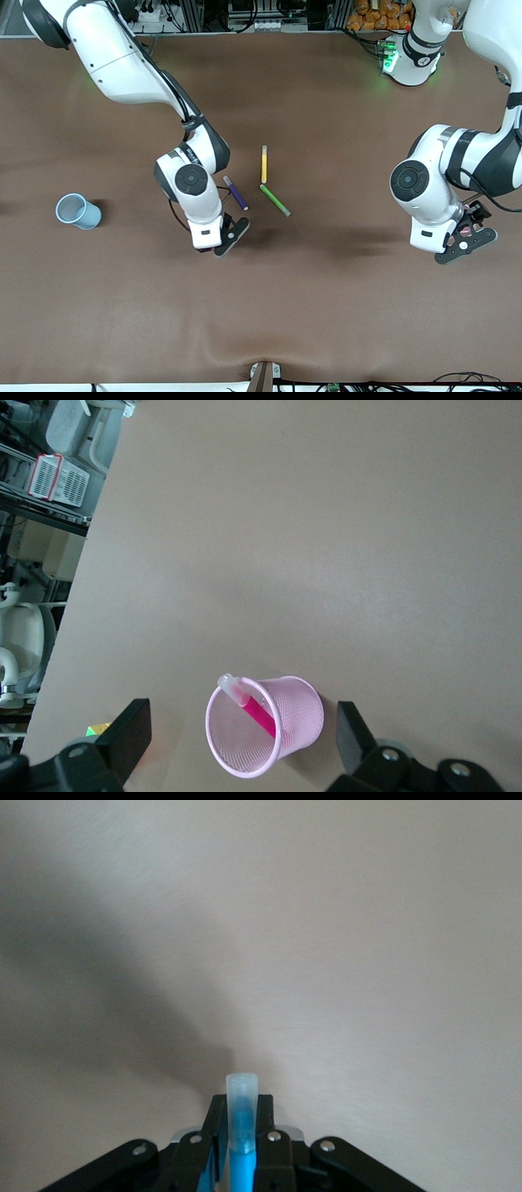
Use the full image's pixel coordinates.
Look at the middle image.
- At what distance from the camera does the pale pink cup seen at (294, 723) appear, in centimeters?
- The pale pink cup seen at (294, 723) sits 30.7 centimeters from the camera.
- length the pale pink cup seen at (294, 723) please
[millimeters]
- Measured end to end, the pale pink cup seen at (294, 723) is approximately 128 millimeters.
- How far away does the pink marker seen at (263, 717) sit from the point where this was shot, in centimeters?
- The distance from the camera to the pink marker seen at (263, 717) is 33.7 centimeters.
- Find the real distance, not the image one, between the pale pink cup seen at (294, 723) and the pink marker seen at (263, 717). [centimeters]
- The actual distance between the pale pink cup seen at (294, 723) and the pink marker seen at (263, 717) is close to 4.2 centimeters.
